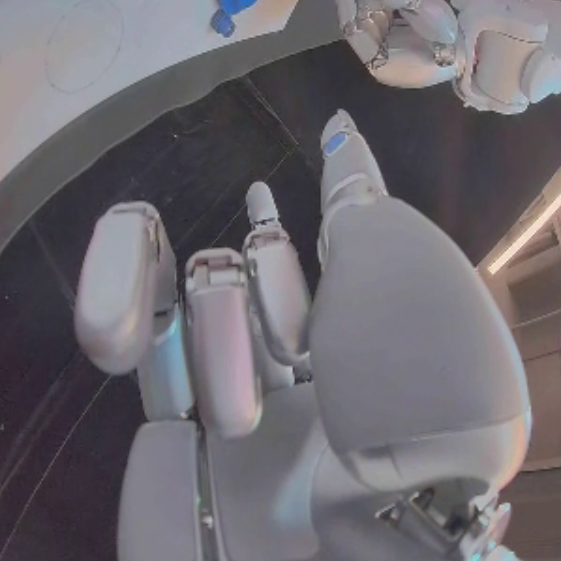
Input: Which of point (181, 220) and point (511, 211) is at the greater distance from the camera?
A) point (181, 220)
B) point (511, 211)
Output: B
Input: what's the real distance point (424, 121) to point (181, 220)
A) 1.764 meters
B) 0.526 meters
C) 0.963 meters
D) 0.287 meters
Output: C
Input: Less than 2 meters between the lens and point (424, 121)?
A) No
B) Yes
Output: B
Input: hey which is further back, point (409, 96) or point (154, 15)
A) point (409, 96)
B) point (154, 15)
Output: A
Input: Please tell me the depth of point (498, 130) as seen from the camera.
A) 0.726 meters
B) 0.404 meters
C) 0.125 meters
D) 0.225 meters
Output: A
Input: Estimate the distance from the camera to point (419, 100).
A) 1.284 meters
B) 0.788 meters
C) 0.483 meters
Output: B
